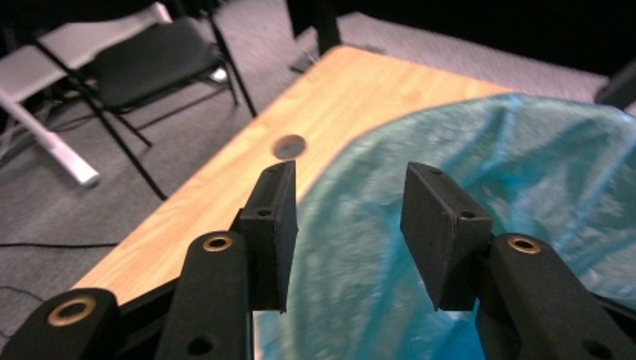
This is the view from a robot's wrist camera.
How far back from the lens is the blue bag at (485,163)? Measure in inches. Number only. 7.4
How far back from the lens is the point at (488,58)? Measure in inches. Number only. 55.4
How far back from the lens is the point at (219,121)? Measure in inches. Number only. 57.8
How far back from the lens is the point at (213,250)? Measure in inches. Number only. 2.8
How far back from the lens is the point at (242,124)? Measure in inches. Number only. 56.2
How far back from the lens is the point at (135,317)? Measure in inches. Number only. 2.5
